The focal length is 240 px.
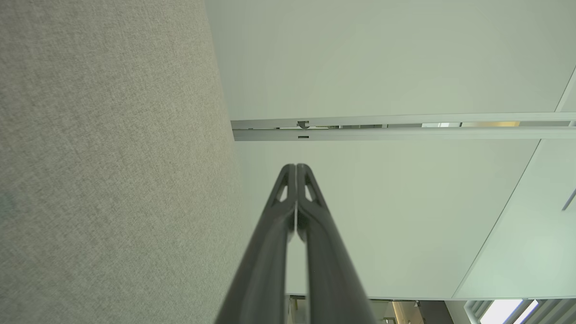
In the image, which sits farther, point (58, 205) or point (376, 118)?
point (376, 118)

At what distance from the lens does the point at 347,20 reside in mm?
579

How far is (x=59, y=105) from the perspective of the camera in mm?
138

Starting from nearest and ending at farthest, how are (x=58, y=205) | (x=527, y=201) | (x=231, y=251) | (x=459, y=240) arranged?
(x=58, y=205) → (x=231, y=251) → (x=527, y=201) → (x=459, y=240)

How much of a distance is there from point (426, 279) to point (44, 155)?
4.544 ft

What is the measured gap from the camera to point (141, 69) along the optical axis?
203mm

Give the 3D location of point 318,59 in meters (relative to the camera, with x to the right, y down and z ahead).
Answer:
(0.086, -0.283, 0.631)

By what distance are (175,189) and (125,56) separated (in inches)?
5.29

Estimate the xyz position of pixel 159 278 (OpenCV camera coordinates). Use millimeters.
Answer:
(-124, 113, 224)

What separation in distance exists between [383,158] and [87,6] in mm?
786

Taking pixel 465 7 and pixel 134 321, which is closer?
pixel 134 321

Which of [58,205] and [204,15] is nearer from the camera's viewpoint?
[58,205]

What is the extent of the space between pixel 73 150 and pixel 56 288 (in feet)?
0.283

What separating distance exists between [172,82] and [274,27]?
44.9 centimetres

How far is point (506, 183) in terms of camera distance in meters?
0.790

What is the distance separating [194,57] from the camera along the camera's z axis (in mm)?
295

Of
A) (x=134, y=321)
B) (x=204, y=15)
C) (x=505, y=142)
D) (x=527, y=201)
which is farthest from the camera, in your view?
(x=527, y=201)

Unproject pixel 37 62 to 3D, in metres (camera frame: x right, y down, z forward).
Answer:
(-0.144, -0.057, 0.124)

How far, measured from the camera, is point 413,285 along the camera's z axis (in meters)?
1.129

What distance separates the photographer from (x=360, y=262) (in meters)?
1.057

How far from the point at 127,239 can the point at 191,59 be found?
0.218 m

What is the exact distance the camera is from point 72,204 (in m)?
0.146

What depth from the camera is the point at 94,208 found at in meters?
0.162
